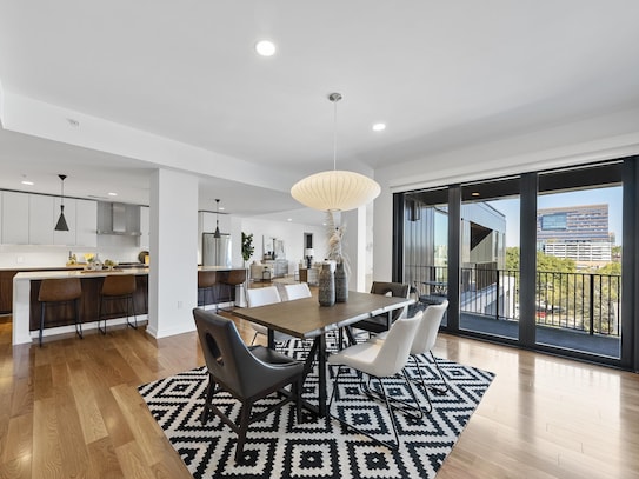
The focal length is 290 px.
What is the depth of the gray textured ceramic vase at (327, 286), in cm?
258.4
